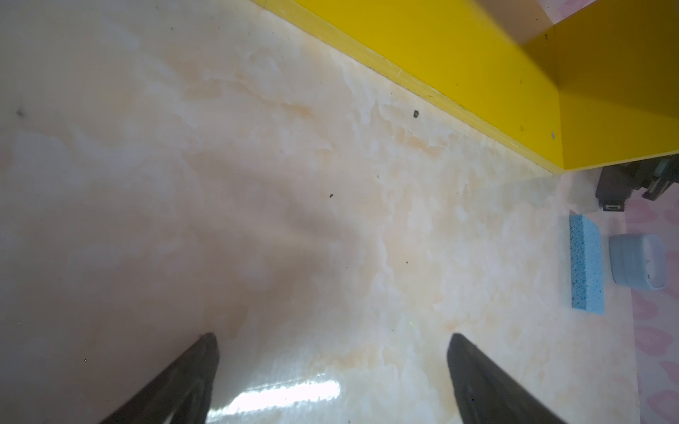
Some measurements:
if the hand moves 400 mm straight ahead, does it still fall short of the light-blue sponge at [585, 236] Nope.
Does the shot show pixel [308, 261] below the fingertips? Nope.
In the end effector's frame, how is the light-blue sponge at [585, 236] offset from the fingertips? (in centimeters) Right: 35.3 cm / down: 8.5 cm / forward: 21.0 cm.
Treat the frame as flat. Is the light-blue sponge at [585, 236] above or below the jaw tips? Above.
